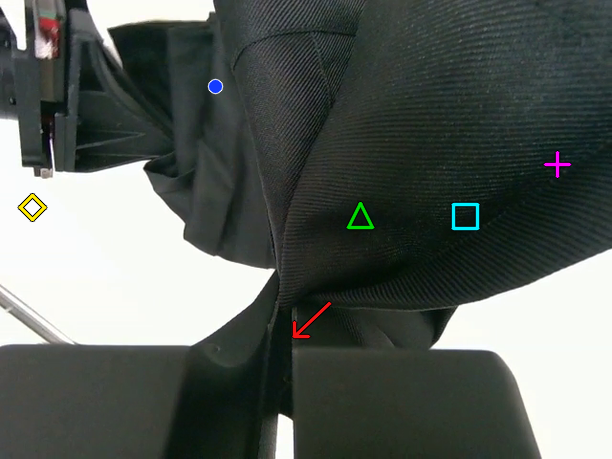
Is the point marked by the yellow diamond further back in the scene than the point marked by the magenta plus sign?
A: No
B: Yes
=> B: Yes
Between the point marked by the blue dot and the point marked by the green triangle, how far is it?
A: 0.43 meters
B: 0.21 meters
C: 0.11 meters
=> B: 0.21 meters
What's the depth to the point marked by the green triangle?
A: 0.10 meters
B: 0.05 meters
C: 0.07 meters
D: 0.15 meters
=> A: 0.10 meters
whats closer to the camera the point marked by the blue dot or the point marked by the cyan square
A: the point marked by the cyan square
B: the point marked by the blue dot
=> A: the point marked by the cyan square
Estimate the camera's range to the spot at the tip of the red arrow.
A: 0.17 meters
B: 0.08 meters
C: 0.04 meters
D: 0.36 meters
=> B: 0.08 meters
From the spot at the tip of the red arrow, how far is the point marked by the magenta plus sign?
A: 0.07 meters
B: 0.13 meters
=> A: 0.07 meters
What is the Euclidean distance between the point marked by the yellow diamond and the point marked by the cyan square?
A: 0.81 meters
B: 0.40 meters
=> B: 0.40 meters
